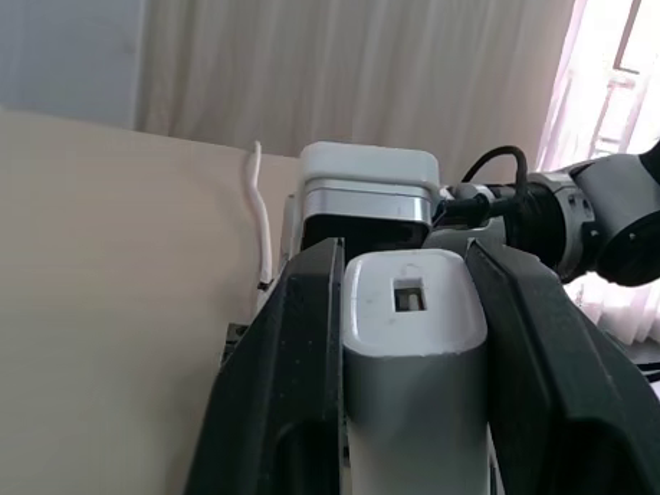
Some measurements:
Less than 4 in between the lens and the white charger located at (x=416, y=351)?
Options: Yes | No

Yes

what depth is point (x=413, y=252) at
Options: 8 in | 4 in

4 in

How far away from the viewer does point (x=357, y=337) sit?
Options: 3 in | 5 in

3 in

